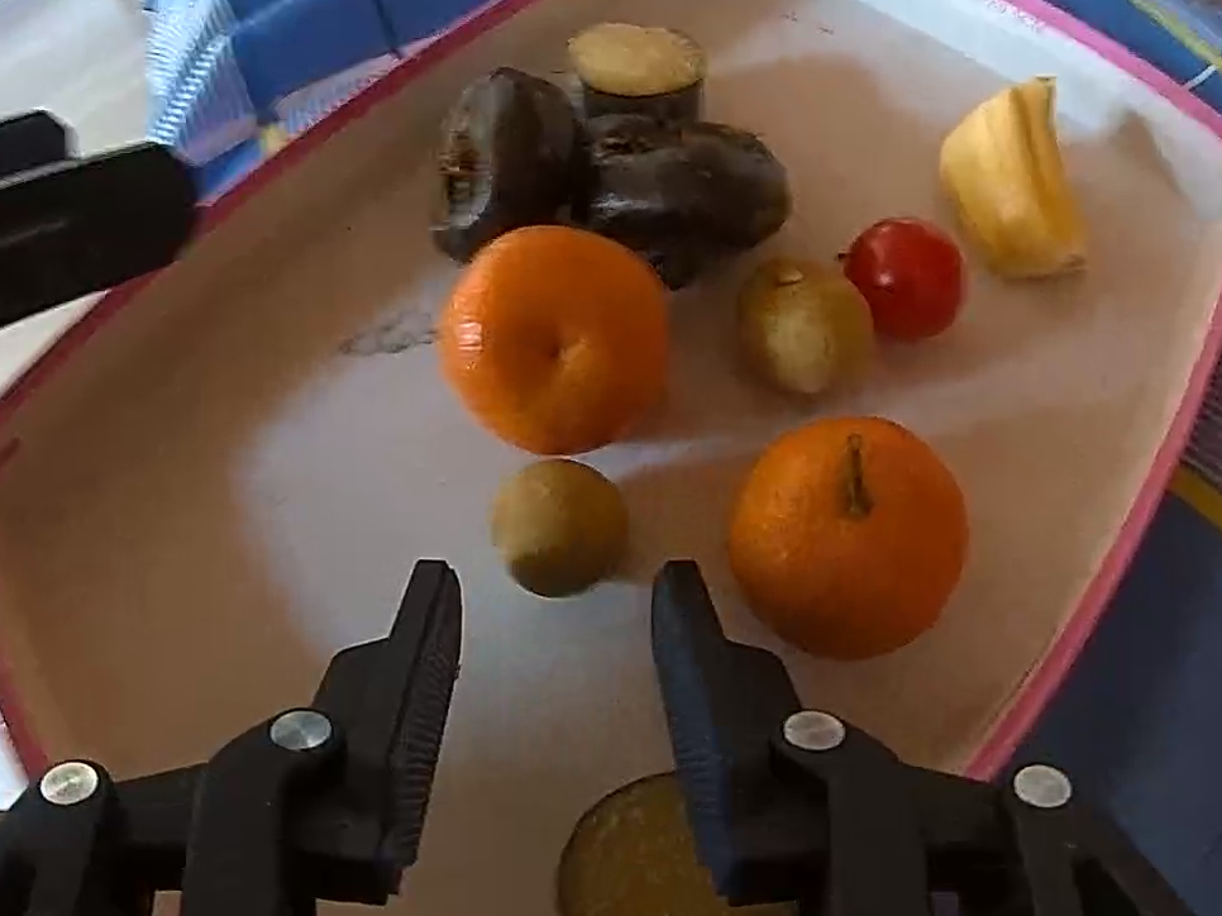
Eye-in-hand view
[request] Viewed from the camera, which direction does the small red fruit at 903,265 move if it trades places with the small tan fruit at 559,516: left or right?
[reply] Left.
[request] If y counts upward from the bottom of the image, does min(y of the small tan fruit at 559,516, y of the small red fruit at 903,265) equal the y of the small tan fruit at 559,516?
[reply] Yes.
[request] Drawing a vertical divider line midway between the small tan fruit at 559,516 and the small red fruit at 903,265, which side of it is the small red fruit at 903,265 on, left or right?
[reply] Right.
